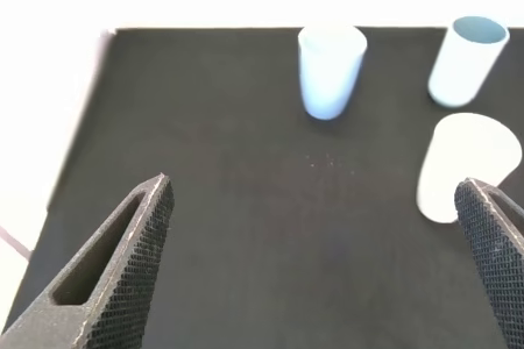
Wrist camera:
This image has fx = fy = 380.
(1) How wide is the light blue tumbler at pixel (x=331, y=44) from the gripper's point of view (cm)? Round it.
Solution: Roughly 7cm
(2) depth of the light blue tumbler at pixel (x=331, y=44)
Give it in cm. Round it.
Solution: Roughly 47cm
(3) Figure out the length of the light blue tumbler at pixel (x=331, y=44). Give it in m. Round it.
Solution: Roughly 0.11m
